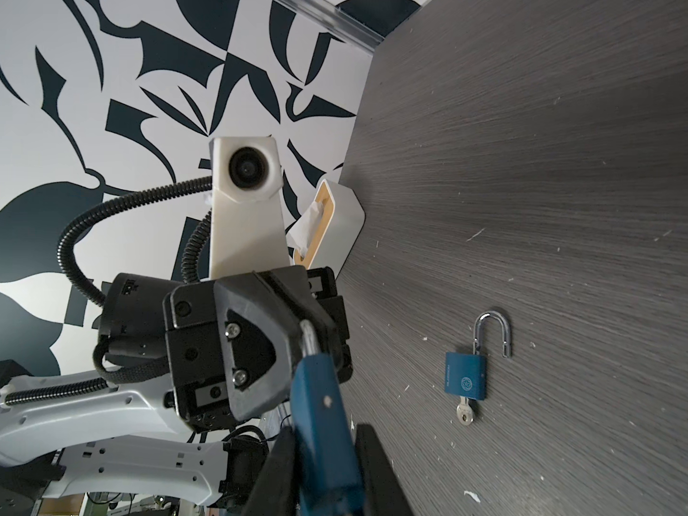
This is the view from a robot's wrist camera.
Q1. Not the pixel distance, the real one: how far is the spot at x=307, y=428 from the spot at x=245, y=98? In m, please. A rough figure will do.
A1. ~0.73 metres

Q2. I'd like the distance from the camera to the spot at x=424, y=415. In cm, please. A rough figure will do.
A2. ~33 centimetres

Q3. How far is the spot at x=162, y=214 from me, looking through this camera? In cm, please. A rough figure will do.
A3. ~65 centimetres

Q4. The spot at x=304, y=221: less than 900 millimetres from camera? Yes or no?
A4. Yes

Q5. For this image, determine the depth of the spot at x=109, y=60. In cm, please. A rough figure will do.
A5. ~58 centimetres

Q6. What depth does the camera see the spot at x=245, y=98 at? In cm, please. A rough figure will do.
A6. ~68 centimetres

